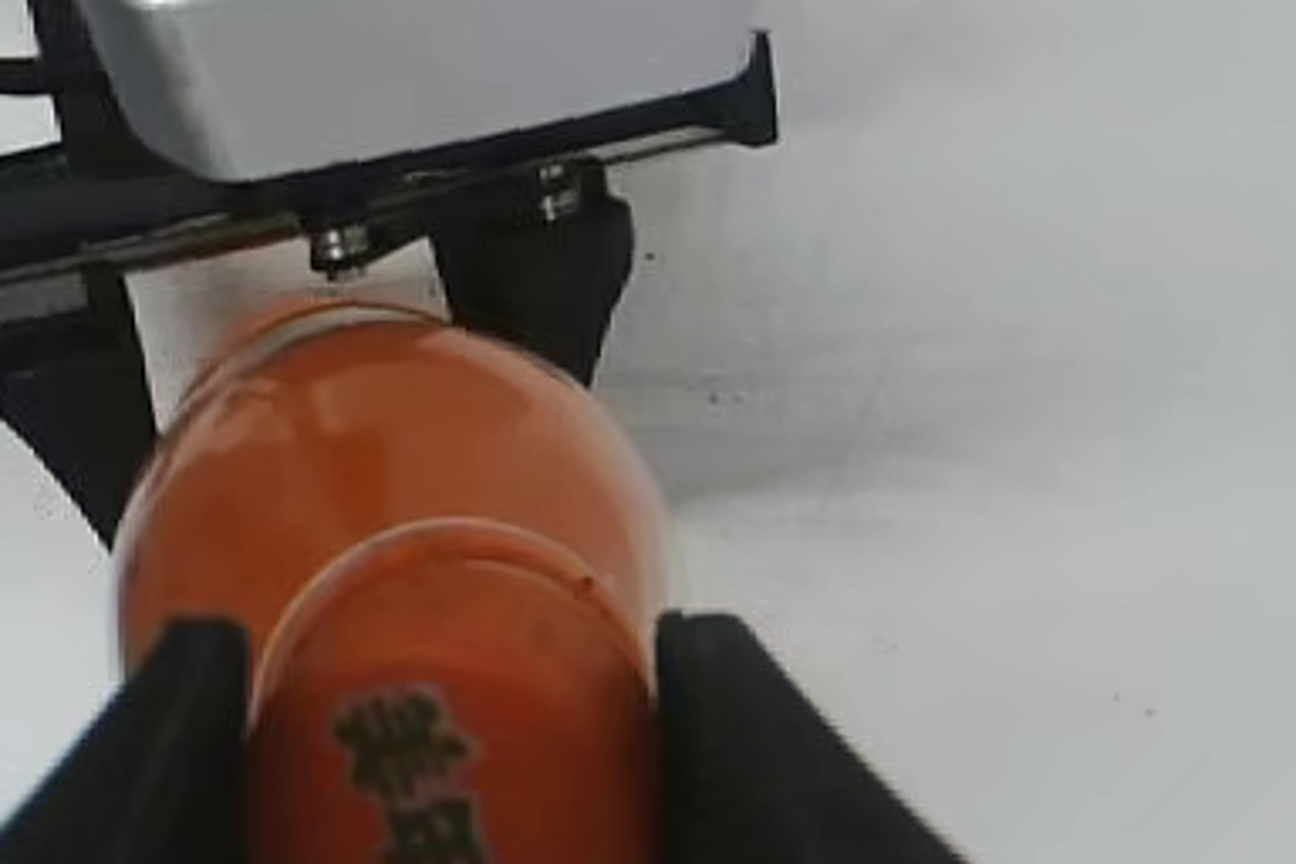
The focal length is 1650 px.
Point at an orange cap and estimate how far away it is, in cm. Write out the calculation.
Position in the image: (453, 754)
Edges: (251, 777), (656, 777)
Apparent size = 656 − 251 = 405 px
Real size ≈ 2.7 cm
Depth = focal length × real size / apparent size = 1650 × 2.7 / 405 = 11.0 cm
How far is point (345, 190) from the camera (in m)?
0.241
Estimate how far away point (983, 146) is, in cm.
36.2
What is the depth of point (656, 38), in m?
0.190
